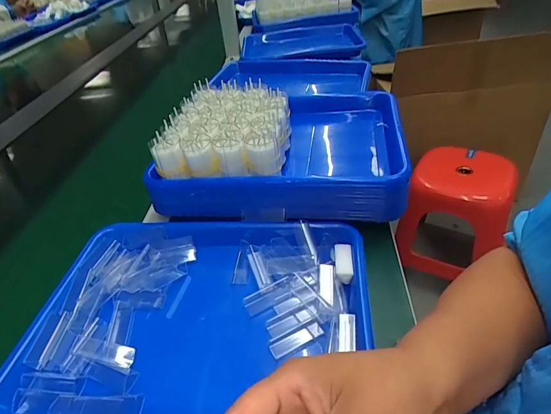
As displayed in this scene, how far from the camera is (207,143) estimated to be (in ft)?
1.553

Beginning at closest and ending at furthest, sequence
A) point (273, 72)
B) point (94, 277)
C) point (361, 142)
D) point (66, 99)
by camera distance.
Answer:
point (94, 277) < point (361, 142) < point (273, 72) < point (66, 99)

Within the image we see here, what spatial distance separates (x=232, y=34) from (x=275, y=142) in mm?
697

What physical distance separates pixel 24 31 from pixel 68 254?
1069 millimetres

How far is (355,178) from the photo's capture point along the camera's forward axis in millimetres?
436

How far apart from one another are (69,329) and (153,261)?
10.8cm

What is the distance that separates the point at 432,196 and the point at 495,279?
2.830 ft

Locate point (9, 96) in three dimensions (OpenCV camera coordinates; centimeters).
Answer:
(-143.1, -59.2, 204.6)

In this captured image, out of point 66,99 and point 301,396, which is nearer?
point 301,396

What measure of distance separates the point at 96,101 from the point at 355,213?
4.049 ft

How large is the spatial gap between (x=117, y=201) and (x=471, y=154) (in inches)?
40.82

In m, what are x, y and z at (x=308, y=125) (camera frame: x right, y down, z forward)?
(0.056, -0.136, 0.639)

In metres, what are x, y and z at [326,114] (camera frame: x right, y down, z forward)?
(0.086, -0.157, 0.643)

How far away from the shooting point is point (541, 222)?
0.293 meters

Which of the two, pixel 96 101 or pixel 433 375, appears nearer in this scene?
pixel 433 375

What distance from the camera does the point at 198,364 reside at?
0.389 metres

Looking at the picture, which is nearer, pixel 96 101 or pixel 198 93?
pixel 198 93

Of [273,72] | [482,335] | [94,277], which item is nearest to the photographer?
[482,335]

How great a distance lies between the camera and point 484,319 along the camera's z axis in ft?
0.893

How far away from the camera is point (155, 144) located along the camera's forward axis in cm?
47.3

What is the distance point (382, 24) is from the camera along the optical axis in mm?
1542

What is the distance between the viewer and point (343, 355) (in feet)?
0.716

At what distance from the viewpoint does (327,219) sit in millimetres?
469
